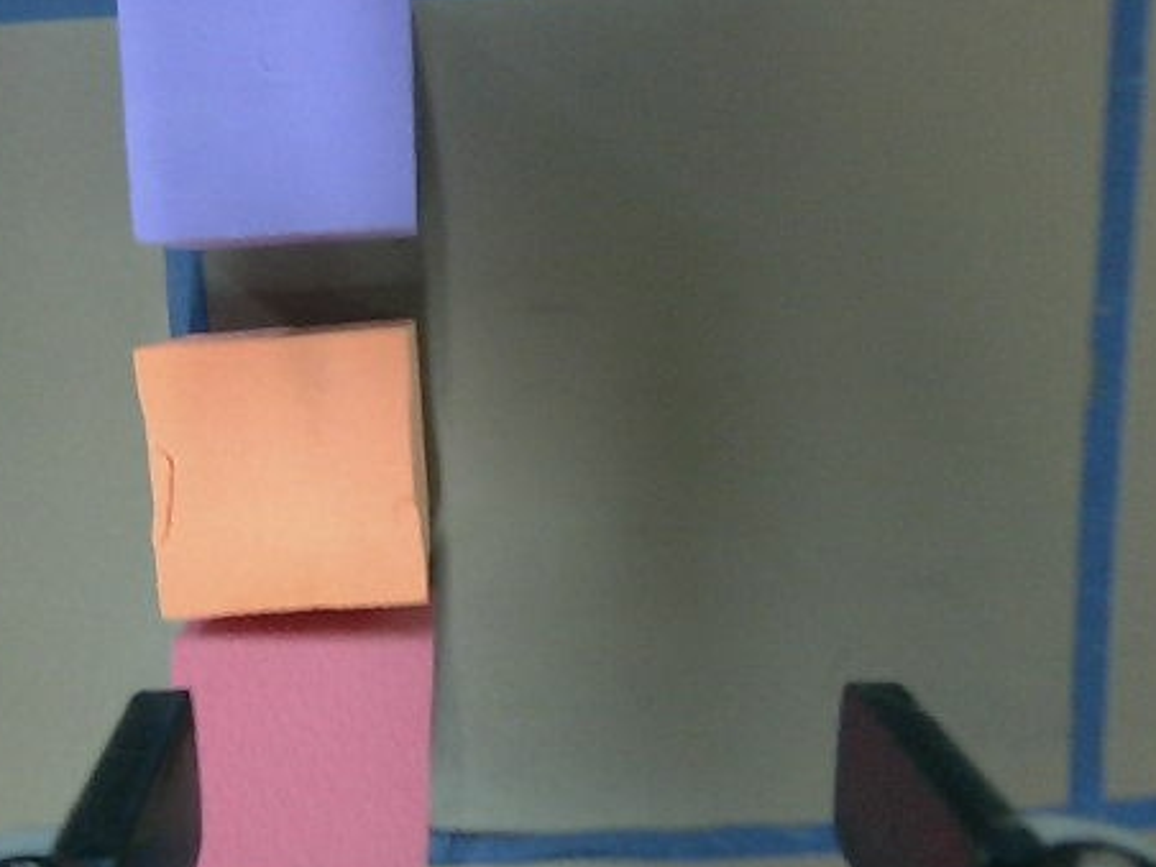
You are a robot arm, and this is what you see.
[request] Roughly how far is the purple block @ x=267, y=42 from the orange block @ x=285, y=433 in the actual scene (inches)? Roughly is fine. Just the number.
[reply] 3
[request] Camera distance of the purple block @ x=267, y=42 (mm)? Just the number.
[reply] 244
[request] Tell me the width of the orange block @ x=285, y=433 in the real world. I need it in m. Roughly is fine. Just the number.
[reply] 0.06
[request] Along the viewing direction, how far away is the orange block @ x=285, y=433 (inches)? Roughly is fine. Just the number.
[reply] 10
